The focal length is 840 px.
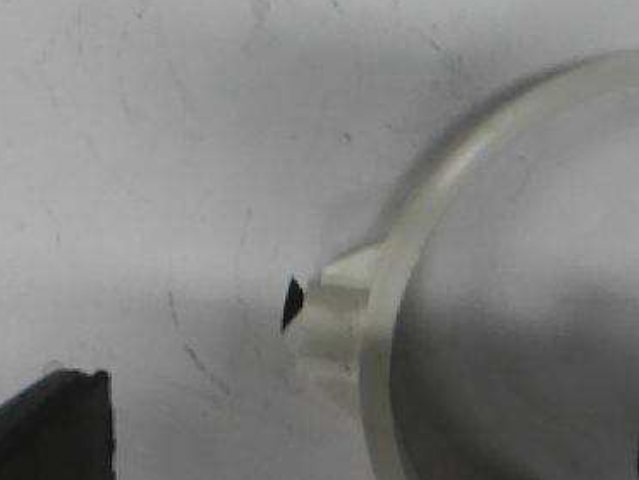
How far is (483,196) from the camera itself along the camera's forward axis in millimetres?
169

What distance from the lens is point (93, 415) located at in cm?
10.7

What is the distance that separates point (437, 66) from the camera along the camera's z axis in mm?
167

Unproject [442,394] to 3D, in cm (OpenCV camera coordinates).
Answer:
(2.5, 3.2, 17.3)

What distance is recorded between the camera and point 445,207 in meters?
0.165

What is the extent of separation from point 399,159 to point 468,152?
1.5 centimetres

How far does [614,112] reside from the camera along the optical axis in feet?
0.542

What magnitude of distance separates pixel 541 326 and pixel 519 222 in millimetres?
22

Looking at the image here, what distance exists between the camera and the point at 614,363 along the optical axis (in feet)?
0.558

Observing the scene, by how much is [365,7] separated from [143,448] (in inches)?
3.95

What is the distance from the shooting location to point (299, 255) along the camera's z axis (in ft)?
0.565

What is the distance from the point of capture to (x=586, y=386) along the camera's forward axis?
171mm

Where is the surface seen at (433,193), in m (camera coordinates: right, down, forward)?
(0.022, -0.009, 0.162)

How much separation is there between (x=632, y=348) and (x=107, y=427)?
0.108 metres

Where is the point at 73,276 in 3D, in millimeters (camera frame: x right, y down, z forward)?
(-50, 7, 176)

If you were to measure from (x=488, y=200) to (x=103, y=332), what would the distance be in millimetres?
83

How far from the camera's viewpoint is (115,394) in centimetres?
17.7
